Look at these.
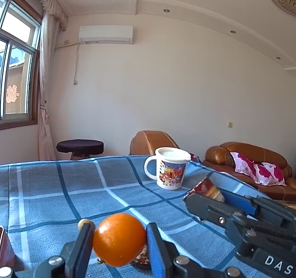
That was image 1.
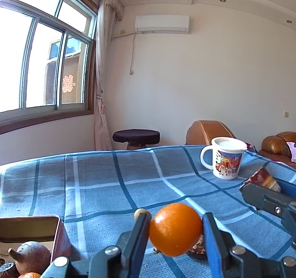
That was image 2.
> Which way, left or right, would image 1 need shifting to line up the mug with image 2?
Right.
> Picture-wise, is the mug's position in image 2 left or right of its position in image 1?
Right.
